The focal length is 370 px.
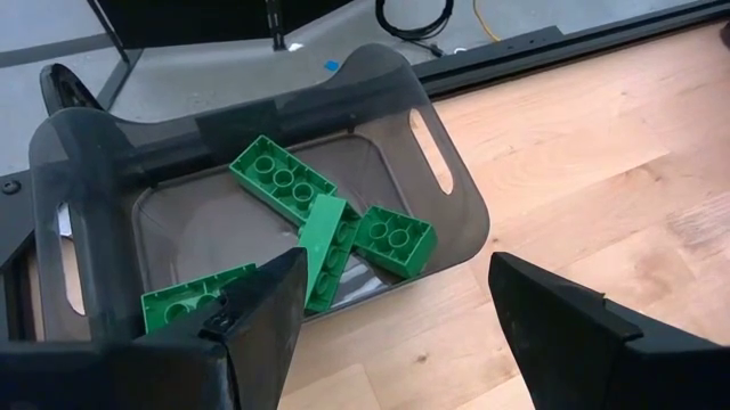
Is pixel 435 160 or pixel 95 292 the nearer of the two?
pixel 95 292

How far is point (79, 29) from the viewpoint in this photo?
1279mm

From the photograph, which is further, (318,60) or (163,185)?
(318,60)

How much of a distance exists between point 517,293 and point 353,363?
0.16m

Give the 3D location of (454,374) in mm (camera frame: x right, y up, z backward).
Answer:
(54, -103, -229)

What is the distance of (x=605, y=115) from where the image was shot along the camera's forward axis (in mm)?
324

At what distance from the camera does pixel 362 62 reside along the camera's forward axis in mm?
223

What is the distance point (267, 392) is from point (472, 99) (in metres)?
0.29

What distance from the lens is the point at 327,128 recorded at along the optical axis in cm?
27.3

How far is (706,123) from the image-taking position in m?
0.33

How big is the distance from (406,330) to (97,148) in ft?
0.69

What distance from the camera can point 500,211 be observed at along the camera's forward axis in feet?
0.91

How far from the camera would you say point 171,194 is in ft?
0.83

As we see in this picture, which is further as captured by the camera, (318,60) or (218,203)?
(318,60)

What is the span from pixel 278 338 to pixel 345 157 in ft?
0.69

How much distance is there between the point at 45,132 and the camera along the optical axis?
0.17 m

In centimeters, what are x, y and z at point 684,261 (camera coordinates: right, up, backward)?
(24.0, -4.0, -27.7)

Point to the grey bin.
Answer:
[451,183]
